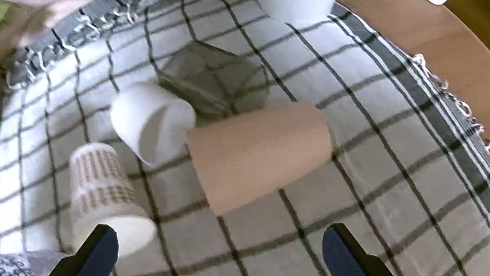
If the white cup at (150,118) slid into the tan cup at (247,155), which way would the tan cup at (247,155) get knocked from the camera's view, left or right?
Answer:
right
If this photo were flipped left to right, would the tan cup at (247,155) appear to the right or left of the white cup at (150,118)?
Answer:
left
